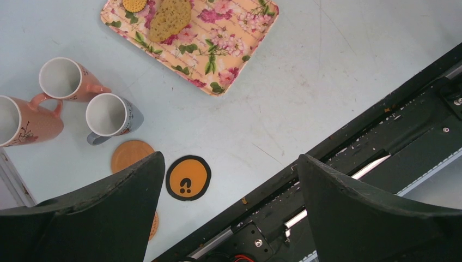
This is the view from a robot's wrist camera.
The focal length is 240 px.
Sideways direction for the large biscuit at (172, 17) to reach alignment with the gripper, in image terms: right.
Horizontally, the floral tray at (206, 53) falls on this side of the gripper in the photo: left
